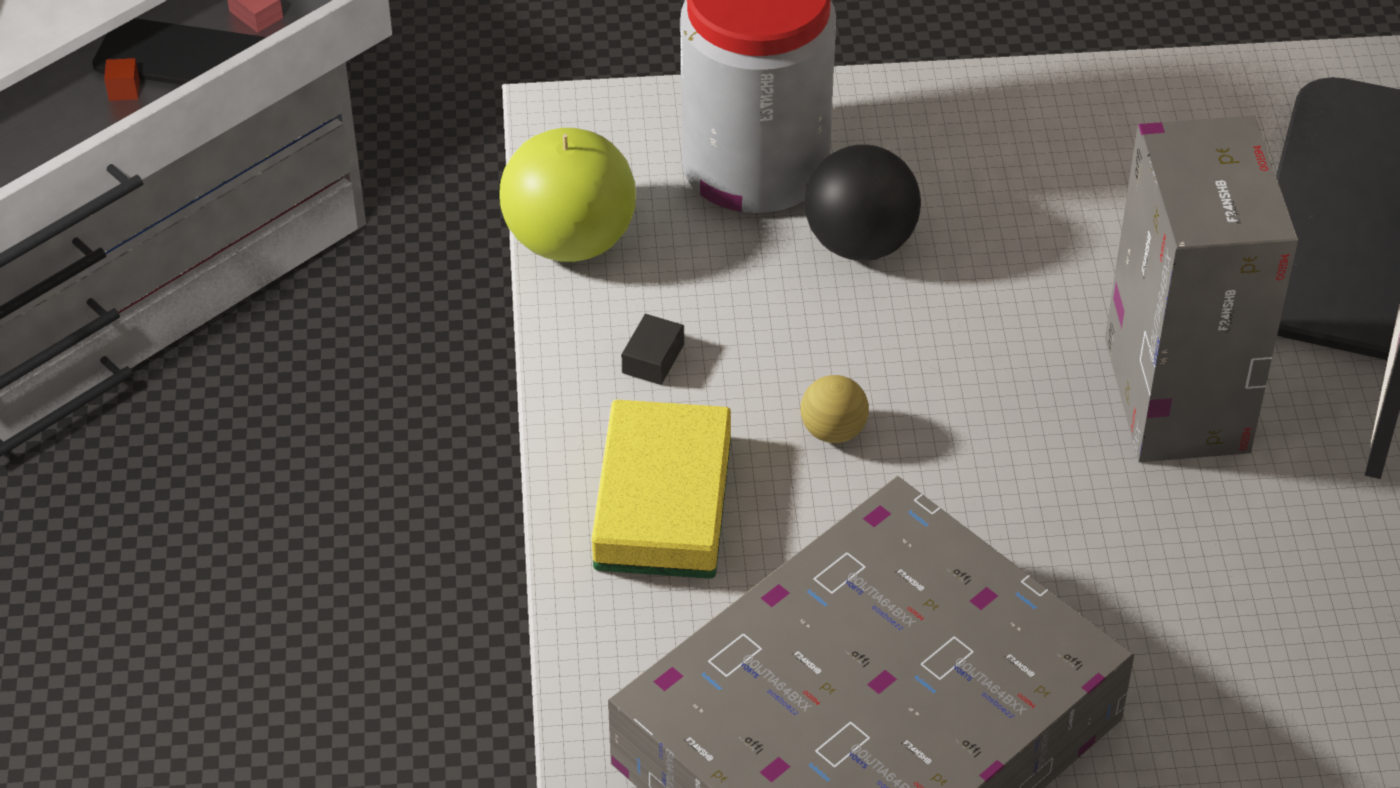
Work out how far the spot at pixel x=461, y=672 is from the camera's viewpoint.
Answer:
2.58m
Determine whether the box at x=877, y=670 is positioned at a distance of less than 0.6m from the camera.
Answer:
nope
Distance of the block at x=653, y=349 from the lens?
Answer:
1.57m
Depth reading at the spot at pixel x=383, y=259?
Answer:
2.92m
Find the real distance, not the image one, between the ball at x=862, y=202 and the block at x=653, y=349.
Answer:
0.14m
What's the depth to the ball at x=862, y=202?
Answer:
1.59m
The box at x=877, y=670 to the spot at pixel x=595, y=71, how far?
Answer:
1.82m
